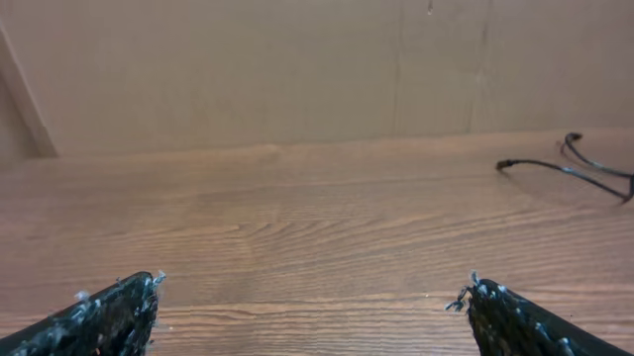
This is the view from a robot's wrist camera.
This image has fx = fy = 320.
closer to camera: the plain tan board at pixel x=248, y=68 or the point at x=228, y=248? the point at x=228, y=248
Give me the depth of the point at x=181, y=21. 53.6 centimetres
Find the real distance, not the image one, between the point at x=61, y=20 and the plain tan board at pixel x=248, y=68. 31.7 centimetres
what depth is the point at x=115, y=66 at 57.1 centimetres
